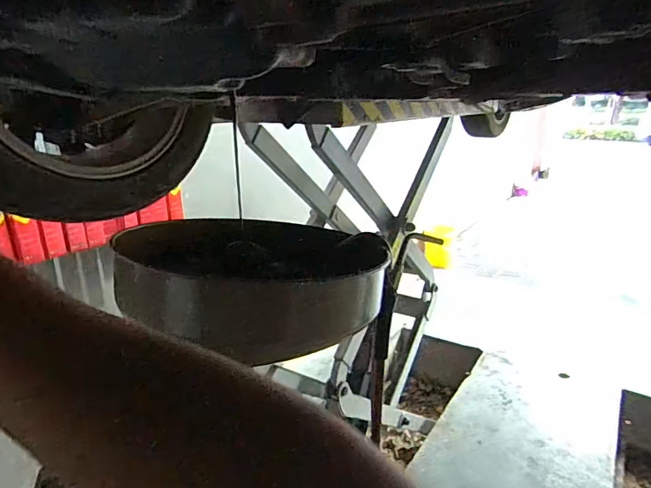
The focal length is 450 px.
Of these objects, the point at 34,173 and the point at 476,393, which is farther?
the point at 476,393

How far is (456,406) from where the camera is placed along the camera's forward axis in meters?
2.43

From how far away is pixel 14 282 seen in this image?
20.4 cm

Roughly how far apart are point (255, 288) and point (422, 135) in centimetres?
169.5

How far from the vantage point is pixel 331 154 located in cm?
153.4

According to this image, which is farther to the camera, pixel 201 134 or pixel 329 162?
pixel 329 162

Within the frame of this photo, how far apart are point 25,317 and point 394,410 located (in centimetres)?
215.8

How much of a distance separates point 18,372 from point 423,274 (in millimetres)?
2322

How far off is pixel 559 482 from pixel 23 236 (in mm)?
2350

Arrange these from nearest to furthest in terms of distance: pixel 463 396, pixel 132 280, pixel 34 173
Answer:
pixel 132 280
pixel 34 173
pixel 463 396

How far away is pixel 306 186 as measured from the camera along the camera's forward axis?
6.289 feet

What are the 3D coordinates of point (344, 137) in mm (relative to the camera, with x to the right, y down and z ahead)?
(100, -535, 2273)

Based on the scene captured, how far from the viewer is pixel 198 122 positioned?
3.556 ft

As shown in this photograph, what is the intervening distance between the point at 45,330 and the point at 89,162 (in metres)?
0.88

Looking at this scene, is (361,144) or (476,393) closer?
(361,144)

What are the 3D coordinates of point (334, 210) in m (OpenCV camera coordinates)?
(0.043, -0.153, 2.043)

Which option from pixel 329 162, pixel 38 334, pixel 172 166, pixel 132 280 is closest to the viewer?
pixel 38 334

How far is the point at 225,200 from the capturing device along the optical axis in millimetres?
2059

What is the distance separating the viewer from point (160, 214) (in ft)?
6.54

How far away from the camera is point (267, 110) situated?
56.24 inches

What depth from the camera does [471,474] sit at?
2084mm

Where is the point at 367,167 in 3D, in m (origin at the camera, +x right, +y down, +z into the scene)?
(0.225, -0.400, 2.365)

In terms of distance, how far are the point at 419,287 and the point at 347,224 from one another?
2.121 feet
